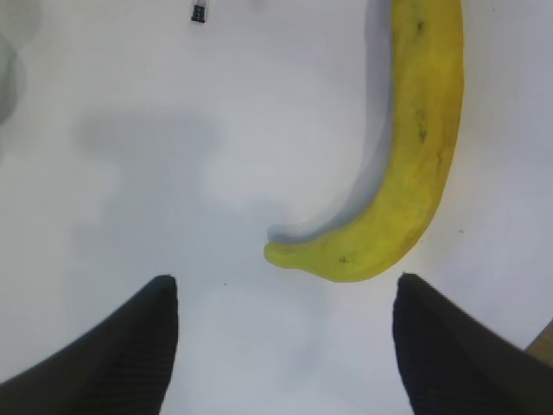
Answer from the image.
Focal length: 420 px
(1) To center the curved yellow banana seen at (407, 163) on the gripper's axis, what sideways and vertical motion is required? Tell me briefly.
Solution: 0.061 meters to the right and 0.014 meters up should do it.
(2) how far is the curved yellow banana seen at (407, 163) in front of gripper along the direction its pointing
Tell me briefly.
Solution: 0.103 meters along the approach axis.
